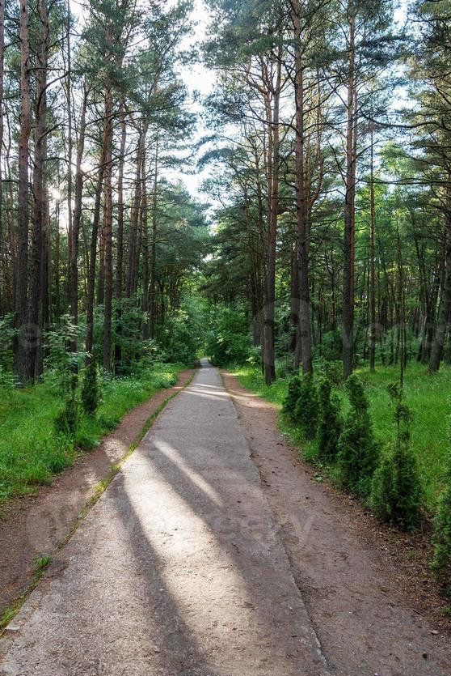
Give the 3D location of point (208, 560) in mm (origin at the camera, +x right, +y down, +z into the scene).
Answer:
(-145, 1829, 3389)

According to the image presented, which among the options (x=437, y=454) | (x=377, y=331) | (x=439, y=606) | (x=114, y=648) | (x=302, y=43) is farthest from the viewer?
(x=377, y=331)

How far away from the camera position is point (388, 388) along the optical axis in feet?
19.4

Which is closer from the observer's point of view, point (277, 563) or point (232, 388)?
point (277, 563)

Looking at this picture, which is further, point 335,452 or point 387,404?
point 387,404

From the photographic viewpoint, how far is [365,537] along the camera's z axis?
412cm

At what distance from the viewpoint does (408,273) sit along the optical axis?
33.1 metres

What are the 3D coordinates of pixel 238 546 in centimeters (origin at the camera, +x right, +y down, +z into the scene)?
(12, 185, 366)

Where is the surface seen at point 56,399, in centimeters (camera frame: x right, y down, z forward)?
(-378, 137, 913)

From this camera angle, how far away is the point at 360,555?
374cm

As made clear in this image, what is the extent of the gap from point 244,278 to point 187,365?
9.25 meters

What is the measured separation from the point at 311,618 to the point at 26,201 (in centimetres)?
1110

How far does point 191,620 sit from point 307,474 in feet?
12.9

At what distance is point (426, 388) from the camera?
11.9 metres

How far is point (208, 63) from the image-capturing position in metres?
11.9

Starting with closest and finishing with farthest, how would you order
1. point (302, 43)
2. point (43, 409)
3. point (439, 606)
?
point (439, 606) → point (43, 409) → point (302, 43)

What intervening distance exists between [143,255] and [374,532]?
72.2 ft

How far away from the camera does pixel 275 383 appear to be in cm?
1721

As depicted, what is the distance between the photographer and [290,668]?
2.25 m

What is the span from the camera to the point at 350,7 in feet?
28.3

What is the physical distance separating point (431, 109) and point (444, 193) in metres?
5.34

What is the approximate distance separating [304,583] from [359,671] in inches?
36.2

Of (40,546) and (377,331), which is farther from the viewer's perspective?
(377,331)
